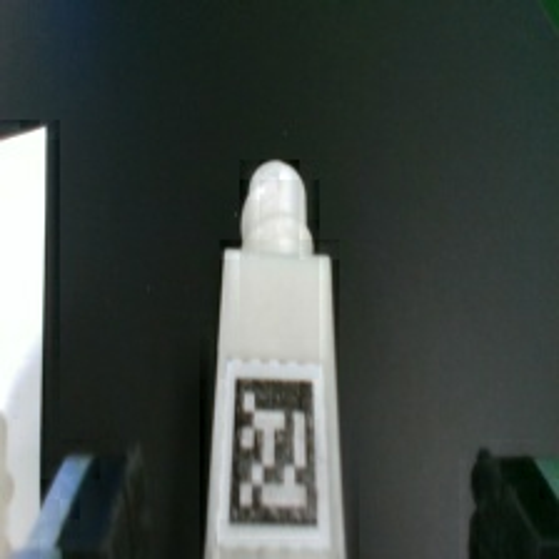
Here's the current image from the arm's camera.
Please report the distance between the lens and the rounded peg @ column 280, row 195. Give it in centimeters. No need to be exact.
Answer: 13 centimeters, roughly.
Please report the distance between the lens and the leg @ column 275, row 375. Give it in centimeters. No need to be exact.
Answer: 10 centimeters, roughly.
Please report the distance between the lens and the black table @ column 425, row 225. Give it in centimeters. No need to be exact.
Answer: 16 centimeters, roughly.
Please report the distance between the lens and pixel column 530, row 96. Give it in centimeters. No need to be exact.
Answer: 19 centimeters, roughly.
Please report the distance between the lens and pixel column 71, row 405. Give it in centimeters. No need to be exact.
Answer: 13 centimeters, roughly.
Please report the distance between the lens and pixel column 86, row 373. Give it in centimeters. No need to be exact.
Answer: 13 centimeters, roughly.
